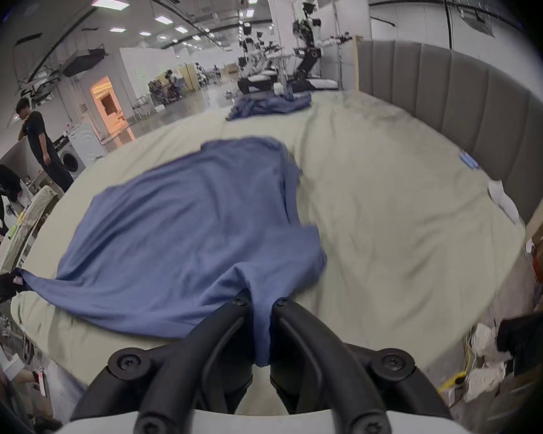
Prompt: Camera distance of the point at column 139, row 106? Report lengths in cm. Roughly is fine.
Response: 440 cm

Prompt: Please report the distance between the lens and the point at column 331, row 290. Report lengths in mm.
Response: 192 mm

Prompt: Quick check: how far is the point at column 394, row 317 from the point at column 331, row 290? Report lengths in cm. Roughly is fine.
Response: 9 cm

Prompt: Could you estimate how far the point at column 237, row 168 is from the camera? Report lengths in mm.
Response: 367 mm

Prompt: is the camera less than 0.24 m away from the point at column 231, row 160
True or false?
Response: False

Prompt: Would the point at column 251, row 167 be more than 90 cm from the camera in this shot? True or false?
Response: False

